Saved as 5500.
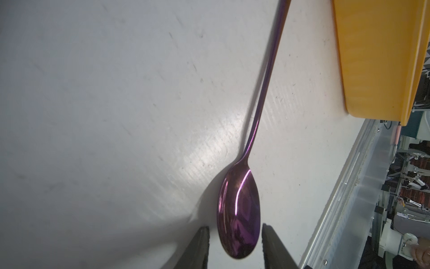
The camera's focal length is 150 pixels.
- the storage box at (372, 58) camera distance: 6.5in
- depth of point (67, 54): 2.0in
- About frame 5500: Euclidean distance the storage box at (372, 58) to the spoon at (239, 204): 8.1in
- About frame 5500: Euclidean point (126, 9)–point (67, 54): 1.0in
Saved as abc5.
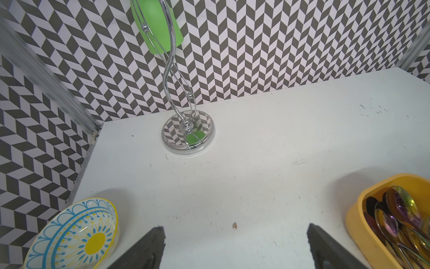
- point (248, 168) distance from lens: 14.5in
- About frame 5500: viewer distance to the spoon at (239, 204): 3.6in
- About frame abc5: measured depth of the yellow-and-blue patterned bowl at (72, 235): 10.6in
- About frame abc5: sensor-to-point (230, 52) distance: 17.1in
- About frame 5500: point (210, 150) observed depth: 3.6in
